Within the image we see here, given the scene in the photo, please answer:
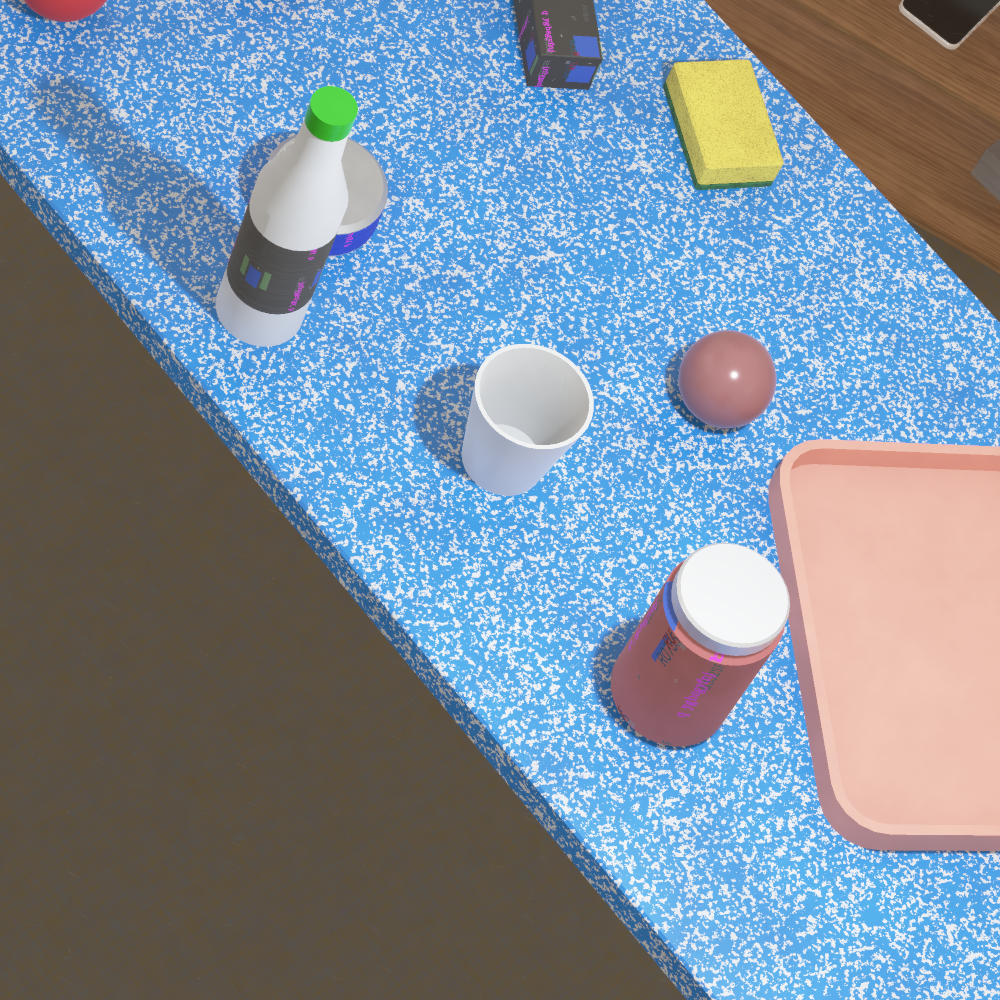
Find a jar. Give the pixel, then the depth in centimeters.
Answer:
(700, 644), 212.2 centimeters

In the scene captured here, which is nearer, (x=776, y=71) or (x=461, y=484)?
(x=461, y=484)

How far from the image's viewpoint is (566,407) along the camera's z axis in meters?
2.27

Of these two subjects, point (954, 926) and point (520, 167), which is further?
point (520, 167)

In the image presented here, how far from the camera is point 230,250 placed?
233.2 centimetres

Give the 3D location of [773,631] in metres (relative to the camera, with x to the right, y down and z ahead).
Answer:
(0.168, 0.081, 2.122)

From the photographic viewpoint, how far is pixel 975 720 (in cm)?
229.5

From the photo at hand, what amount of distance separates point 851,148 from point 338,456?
160.8 centimetres

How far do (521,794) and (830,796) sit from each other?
0.20 metres

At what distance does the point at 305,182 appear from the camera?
2162 mm

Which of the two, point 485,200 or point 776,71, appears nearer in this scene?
point 485,200

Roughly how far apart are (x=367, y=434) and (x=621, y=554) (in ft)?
0.61

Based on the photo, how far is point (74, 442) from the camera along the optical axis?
3.33 m

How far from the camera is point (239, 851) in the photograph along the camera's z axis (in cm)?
316.3

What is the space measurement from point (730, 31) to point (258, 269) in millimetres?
495

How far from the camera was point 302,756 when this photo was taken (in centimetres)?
322.8

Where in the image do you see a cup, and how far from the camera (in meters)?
[523,417], 2.306 meters

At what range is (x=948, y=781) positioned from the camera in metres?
2.27

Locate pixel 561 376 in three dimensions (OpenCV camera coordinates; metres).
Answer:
(0.040, -0.081, 2.266)
